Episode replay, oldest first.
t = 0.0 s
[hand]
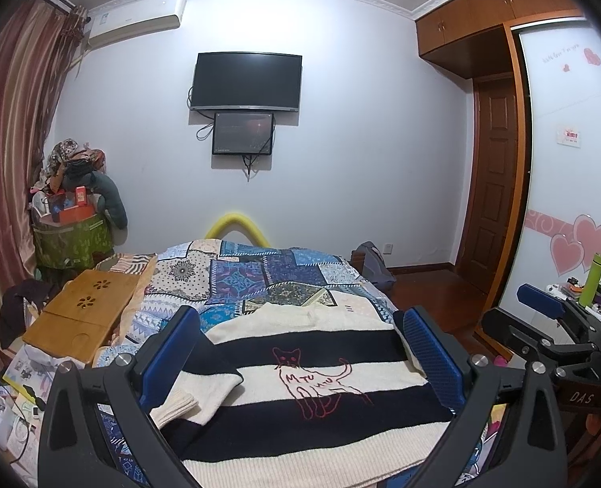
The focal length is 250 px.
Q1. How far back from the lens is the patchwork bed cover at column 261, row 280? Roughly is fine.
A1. 83 centimetres

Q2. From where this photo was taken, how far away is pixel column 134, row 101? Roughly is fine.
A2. 123 centimetres

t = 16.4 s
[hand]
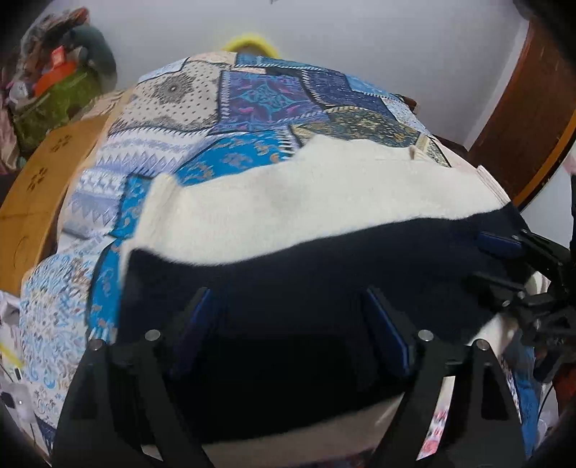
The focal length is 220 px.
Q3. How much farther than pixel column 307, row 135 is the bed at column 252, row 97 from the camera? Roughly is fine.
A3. 11 centimetres

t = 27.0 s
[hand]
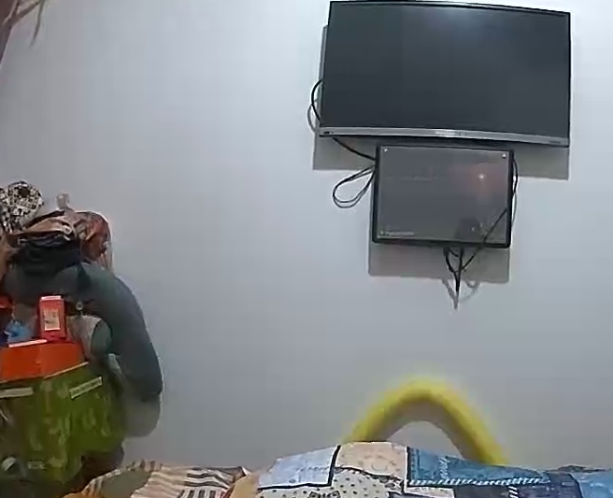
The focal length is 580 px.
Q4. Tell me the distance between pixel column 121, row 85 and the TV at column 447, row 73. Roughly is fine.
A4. 108 centimetres

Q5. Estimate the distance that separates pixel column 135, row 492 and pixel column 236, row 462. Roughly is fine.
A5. 75 centimetres

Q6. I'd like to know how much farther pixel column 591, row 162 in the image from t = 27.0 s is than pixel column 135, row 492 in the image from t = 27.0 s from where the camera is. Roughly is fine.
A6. 51 centimetres

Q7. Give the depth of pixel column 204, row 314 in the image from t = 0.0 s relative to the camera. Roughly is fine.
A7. 61 centimetres

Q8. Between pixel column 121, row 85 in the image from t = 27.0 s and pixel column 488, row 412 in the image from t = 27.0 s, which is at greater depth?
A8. pixel column 121, row 85 in the image from t = 27.0 s

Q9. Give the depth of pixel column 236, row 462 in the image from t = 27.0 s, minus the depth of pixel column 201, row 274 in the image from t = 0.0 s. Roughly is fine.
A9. 96 centimetres

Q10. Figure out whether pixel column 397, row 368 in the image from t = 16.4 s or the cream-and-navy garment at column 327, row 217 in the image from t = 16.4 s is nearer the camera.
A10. pixel column 397, row 368 in the image from t = 16.4 s

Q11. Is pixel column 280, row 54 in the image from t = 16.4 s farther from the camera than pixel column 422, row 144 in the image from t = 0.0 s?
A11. no

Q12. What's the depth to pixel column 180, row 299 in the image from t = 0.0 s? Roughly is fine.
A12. 70 centimetres

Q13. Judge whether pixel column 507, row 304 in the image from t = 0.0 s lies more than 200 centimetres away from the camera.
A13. no

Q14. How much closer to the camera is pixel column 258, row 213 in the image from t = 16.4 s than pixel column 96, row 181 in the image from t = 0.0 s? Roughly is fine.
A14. 101 centimetres

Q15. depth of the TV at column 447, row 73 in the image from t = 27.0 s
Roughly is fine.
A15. 160 centimetres

